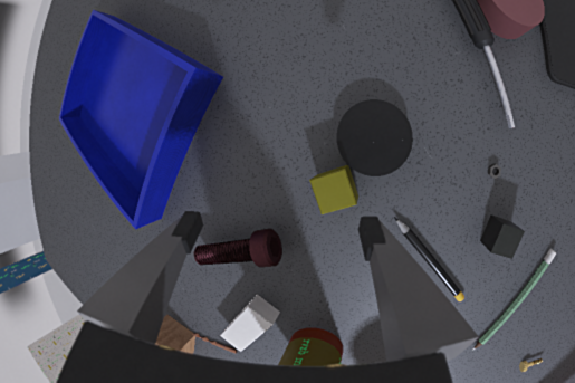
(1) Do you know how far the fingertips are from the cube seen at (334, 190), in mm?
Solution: Approx. 68 mm
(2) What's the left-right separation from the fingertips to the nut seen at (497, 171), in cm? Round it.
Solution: Right by 16 cm
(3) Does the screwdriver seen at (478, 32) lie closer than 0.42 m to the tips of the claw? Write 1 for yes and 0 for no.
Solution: 1
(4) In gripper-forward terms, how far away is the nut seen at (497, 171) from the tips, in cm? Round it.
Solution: Approx. 5 cm
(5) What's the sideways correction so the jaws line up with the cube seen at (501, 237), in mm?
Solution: Right by 153 mm
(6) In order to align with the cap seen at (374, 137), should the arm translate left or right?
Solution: Right
